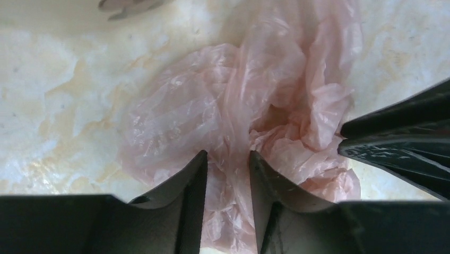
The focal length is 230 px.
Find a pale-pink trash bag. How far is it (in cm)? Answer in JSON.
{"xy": [255, 96], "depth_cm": 16.0}
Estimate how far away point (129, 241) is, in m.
0.039
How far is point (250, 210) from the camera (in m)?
0.163
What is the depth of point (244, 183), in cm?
16.6
